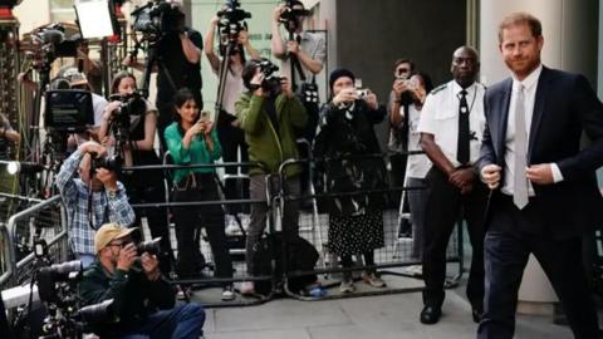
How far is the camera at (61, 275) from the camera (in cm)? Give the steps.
Opposite edges: (36, 271), (81, 271)
Real size ≈ 20.4 cm
Apparent size = 81 - 36 = 45 px
Focal length ≈ 860 px
Depth = focal length × real size / apparent size = 860 × 20.4 / 45 = 389.9 cm
